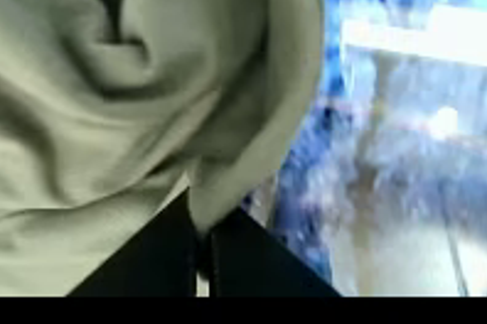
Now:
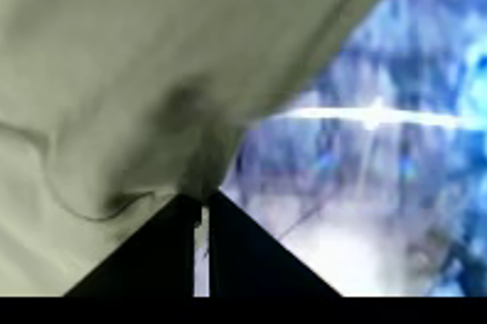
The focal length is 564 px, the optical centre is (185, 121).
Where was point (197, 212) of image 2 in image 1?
on the gripper
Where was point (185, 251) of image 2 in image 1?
on the gripper
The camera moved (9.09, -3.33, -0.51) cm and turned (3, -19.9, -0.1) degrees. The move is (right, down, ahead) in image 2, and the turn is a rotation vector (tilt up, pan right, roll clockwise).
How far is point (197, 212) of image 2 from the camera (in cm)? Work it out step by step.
In image 1: it moves with the camera, so can't triangulate
Estimated depth ≈ 14.5 cm
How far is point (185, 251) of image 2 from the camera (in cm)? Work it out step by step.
In image 1: it moves with the camera, so can't triangulate
Estimated depth ≈ 12.3 cm
